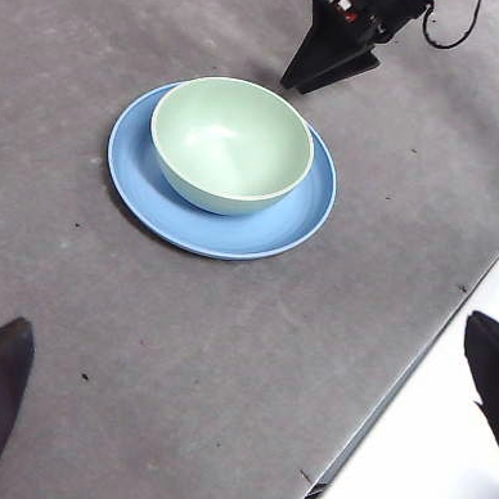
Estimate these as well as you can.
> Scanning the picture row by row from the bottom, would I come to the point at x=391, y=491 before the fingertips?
yes
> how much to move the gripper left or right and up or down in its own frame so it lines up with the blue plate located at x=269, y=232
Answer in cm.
1.4 to the right and 13.2 down
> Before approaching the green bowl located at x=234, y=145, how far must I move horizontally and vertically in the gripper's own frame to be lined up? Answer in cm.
1.6 to the left and 7.8 down
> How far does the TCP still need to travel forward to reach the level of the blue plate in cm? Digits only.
34.0
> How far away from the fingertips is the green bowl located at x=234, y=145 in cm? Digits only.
41.8
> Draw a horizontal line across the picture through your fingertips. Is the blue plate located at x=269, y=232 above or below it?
above
